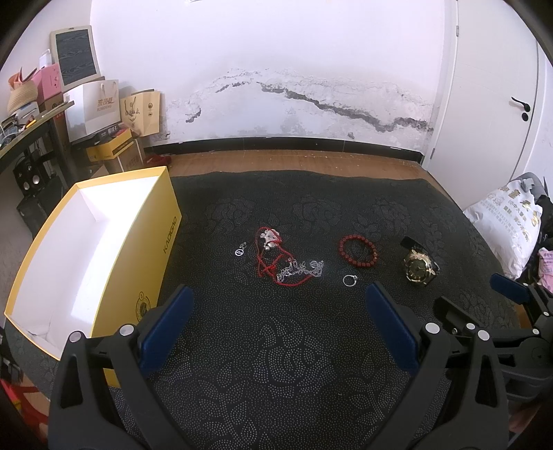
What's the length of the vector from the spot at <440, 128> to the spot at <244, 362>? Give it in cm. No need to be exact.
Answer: 199
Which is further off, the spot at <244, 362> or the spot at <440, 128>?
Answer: spot at <440, 128>
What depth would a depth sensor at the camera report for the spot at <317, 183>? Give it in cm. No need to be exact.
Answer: 45
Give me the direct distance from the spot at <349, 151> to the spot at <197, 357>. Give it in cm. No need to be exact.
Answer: 174
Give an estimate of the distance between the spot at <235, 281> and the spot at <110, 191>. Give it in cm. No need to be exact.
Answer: 29
